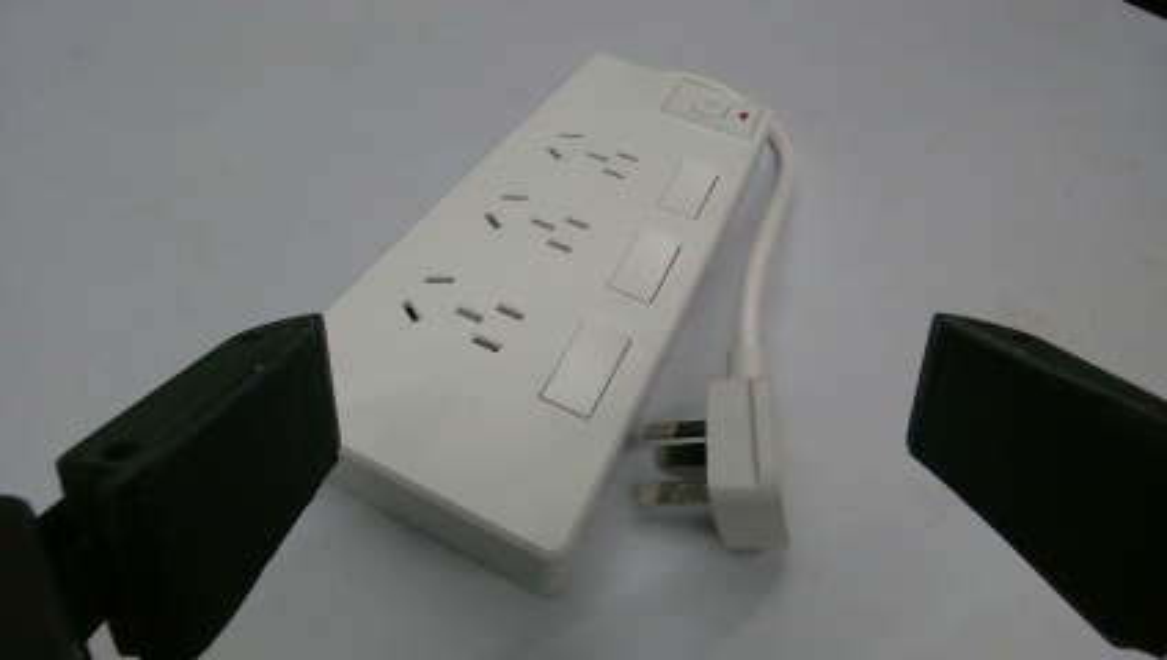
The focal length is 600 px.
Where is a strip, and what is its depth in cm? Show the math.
Location: (551, 290)
Endpoints: (407, 234), (661, 354)
Apparent size = sqrt((661 - 407)^2 + (354 - 234)^2) = 281 px
Real size ≈ 8.4 cm
Depth = focal length * real size / apparent size = 600 * 8.4 / 281 = 17.9 cm
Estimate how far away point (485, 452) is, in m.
0.139
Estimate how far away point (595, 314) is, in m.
0.169
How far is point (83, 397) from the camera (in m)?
0.163
